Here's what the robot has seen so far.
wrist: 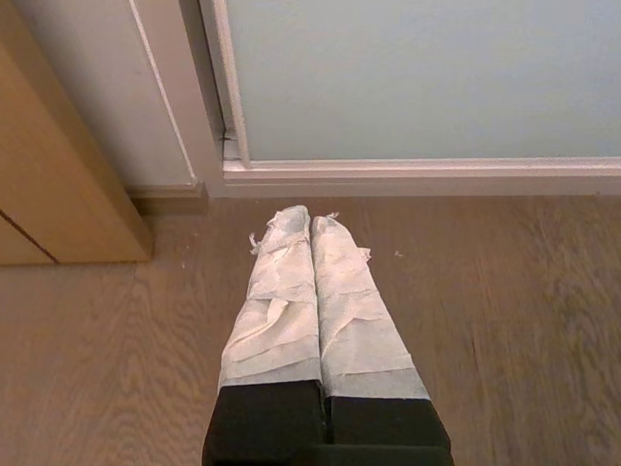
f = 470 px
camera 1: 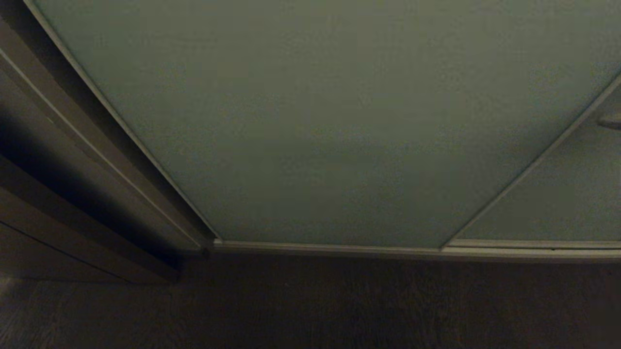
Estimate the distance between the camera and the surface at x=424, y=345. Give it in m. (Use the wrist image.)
It's about 0.732 m away.
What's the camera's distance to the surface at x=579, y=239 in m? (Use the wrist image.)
It's about 0.827 m away.
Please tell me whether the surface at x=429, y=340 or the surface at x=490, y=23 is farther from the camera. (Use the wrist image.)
the surface at x=429, y=340
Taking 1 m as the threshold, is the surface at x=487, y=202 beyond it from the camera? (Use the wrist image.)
no
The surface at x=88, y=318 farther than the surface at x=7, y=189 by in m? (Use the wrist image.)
Depth difference is 0.192 m.
